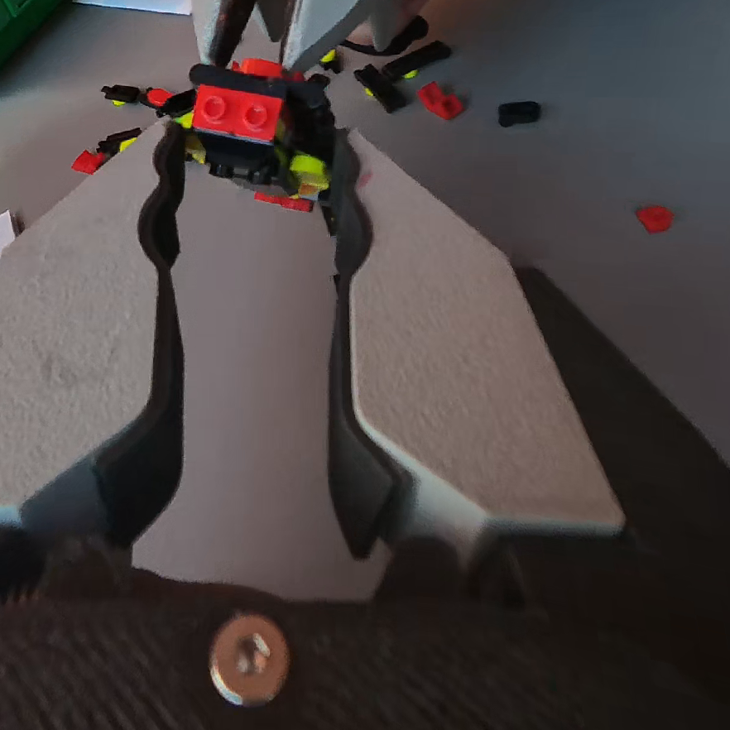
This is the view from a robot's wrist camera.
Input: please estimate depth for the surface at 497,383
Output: approx. 8.3 centimetres
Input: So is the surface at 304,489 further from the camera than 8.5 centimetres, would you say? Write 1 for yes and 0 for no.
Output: 1
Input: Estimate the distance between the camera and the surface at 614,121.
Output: approx. 23.7 centimetres
